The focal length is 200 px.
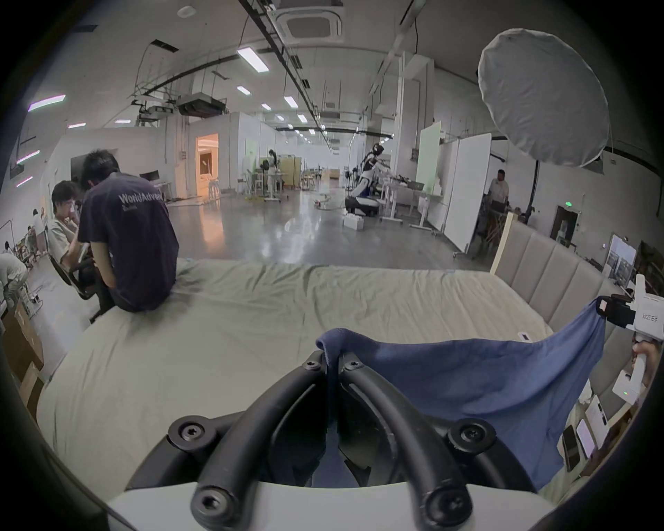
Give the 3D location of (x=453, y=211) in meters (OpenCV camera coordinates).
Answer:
(2.010, -0.916, 2.792)

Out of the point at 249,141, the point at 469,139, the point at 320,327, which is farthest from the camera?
the point at 249,141

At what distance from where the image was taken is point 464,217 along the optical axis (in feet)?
7.98

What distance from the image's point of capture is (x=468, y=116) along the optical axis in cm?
442.9

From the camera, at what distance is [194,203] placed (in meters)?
4.74

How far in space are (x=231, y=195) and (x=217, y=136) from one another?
2368 millimetres

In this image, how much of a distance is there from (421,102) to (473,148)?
370.7 centimetres

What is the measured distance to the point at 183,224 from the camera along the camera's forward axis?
3.17m

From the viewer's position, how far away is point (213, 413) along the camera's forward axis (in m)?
0.29

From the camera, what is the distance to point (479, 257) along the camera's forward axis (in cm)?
260.0

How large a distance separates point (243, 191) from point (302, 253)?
5028mm

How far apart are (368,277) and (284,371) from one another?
53.9 cm

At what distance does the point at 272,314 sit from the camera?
1.942ft

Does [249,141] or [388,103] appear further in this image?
[249,141]

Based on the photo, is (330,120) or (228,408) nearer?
(228,408)

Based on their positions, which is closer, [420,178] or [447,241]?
[447,241]

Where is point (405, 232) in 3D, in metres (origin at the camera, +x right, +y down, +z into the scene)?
(1.252, -0.587, 3.210)

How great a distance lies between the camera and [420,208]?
172.56 inches

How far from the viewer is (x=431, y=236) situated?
3168 mm

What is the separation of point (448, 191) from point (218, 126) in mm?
7139

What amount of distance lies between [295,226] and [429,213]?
2824 millimetres

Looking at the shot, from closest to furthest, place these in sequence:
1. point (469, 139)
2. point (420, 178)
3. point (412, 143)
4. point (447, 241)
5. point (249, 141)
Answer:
point (469, 139) < point (447, 241) < point (420, 178) < point (412, 143) < point (249, 141)

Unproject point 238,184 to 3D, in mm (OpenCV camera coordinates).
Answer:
(-3102, -2740, 5707)
